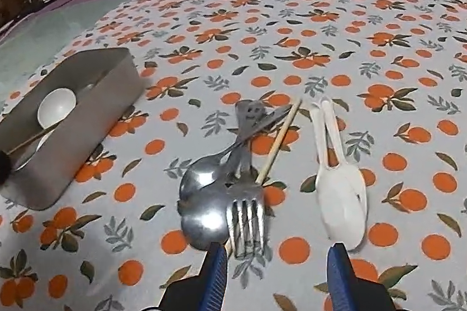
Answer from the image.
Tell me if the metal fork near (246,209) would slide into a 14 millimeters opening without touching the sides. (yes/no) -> No.
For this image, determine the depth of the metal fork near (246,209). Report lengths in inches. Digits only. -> 9
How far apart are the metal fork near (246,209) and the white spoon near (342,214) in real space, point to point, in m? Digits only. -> 0.07
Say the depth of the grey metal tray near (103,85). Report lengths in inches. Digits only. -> 13
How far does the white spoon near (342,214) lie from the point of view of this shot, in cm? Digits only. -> 22
